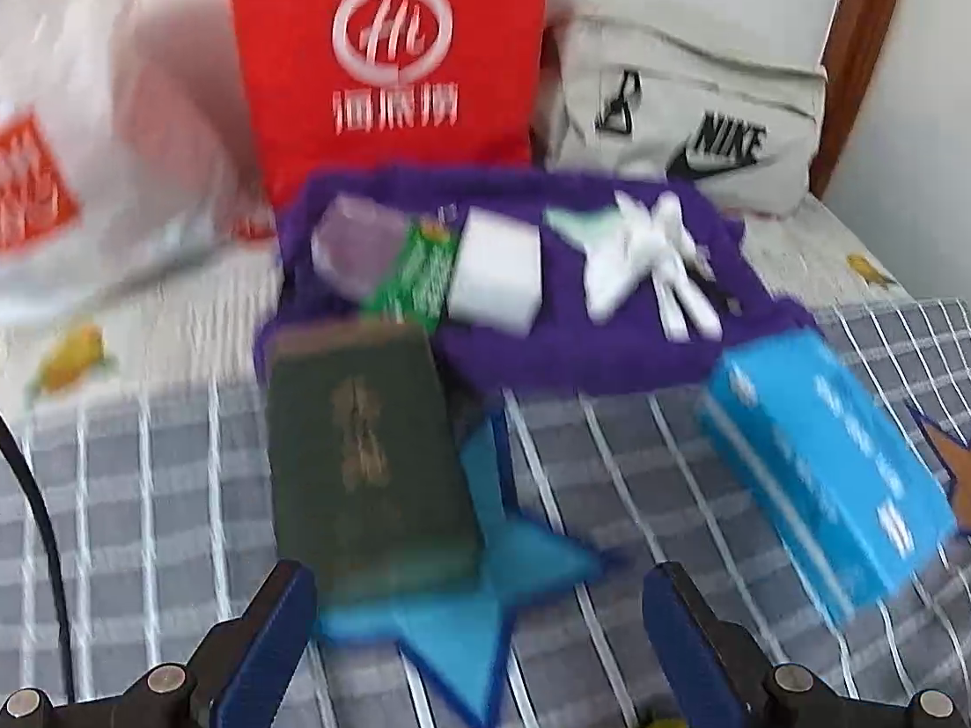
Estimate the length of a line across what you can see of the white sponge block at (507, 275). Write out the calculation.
True size ~ 5.2 cm
Edge pixels: (456, 263), (541, 283)
Apparent size = sqrt((541 - 456)**2 + (283 - 263)**2) = 87 px
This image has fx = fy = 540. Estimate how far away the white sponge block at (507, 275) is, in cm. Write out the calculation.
Distance from the camera = focal length * true size / apparent size = 540 * 5.2 / 87 = 32.3 cm
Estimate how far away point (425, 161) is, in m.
0.398
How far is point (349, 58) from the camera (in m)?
0.314
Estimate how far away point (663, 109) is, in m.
0.390
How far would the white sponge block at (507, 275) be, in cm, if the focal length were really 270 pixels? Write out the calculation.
Distance from the camera = focal length * true size / apparent size = 270 * 5.2 / 87 = 16.1 cm
